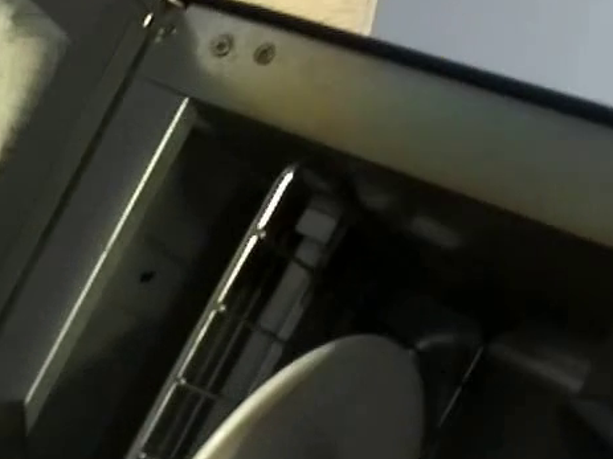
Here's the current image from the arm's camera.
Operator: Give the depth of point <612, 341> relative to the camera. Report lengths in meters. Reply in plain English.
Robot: Point <612, 341> appears at a camera distance of 0.243 m.
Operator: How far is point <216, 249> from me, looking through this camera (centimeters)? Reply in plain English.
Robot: Point <216, 249> lies at roughly 37.7 cm from the camera.
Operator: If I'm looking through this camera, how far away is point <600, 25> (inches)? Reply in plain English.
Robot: From where the picture was taken, point <600, 25> is about 50.0 in away.
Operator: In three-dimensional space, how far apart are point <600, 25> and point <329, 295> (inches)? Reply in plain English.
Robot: Point <600, 25> and point <329, 295> sit about 38.5 in from each other.
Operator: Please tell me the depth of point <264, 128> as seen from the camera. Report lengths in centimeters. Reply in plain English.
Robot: From the viewpoint of this photo, point <264, 128> is 29.0 cm away.
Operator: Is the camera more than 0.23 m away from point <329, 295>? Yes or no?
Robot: Yes
